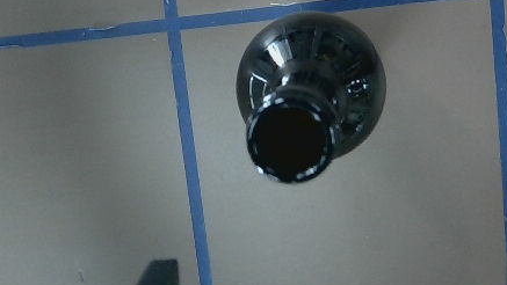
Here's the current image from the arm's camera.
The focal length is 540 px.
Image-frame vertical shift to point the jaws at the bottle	Up.
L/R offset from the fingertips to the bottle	0.008 metres left.
